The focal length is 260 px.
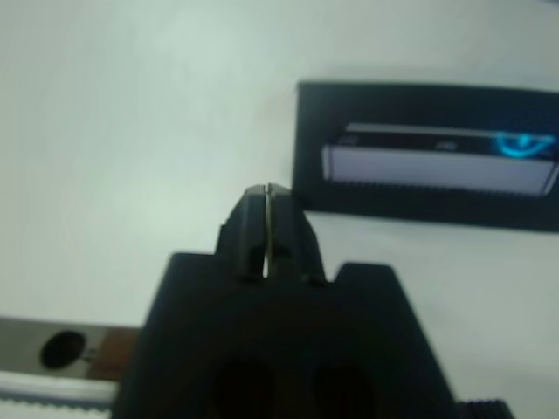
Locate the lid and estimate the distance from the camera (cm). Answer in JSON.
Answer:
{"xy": [433, 158], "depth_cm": 10.2}

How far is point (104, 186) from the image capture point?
15.1 centimetres

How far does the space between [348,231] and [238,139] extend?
0.07m

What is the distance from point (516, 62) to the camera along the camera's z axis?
0.11m

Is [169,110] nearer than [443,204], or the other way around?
[443,204]

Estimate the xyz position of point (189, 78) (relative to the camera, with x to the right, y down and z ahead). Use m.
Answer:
(-0.037, -0.066, 0.128)

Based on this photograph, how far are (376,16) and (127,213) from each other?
160mm

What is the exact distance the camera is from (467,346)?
14.5 cm

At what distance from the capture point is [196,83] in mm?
128

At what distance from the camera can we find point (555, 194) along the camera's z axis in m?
0.10

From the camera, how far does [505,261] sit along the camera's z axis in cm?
12.8

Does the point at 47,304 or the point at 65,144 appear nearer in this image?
the point at 65,144

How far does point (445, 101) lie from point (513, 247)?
0.09m

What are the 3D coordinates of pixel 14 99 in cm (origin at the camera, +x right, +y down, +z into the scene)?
(-14.3, -6.4, 14.3)

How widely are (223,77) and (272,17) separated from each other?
3.4 centimetres

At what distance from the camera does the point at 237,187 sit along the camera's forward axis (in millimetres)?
139

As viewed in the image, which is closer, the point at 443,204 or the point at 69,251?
the point at 443,204

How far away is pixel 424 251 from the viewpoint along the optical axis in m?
0.13
